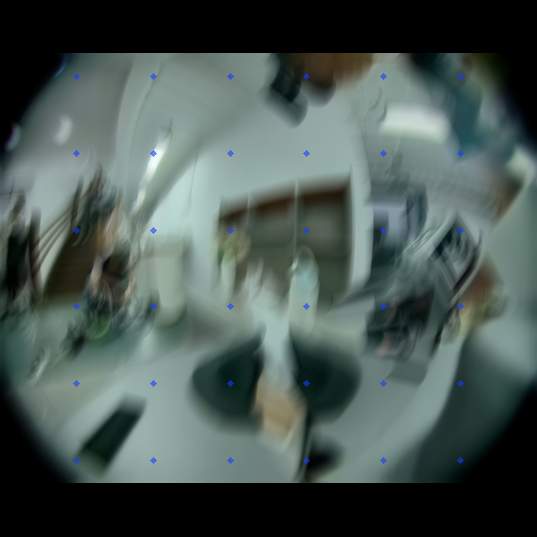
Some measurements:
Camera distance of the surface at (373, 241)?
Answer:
2865 millimeters
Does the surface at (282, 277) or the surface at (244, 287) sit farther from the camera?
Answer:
the surface at (282, 277)
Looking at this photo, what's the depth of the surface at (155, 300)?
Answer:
1339 millimeters
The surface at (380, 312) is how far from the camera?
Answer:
112 millimeters
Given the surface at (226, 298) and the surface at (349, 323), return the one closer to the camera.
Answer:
the surface at (349, 323)
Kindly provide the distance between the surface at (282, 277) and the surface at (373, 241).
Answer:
3556 millimeters
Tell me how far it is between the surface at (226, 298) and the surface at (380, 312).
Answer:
608 millimeters
